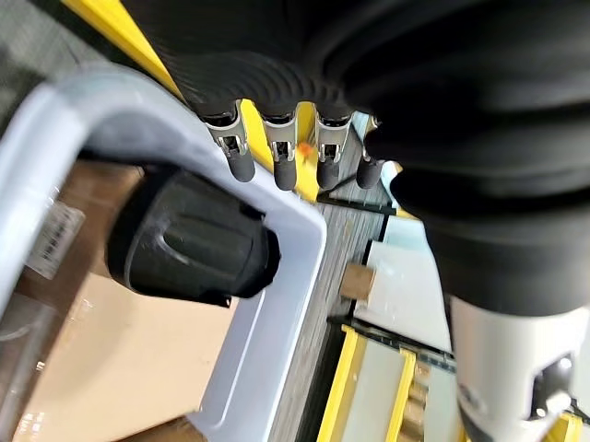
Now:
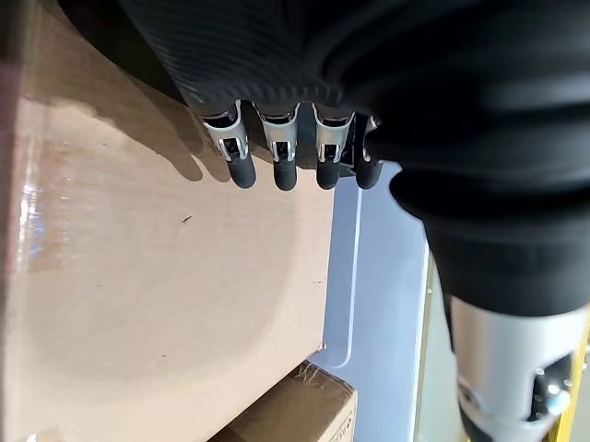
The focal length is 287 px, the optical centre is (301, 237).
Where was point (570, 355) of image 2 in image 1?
on the gripper
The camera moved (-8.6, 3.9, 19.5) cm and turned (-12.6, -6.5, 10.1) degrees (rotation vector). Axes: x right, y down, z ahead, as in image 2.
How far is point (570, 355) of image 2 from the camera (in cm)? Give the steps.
Match in image 1: it moves with the camera, so can't triangulate
Estimated depth ≈ 5.8 cm
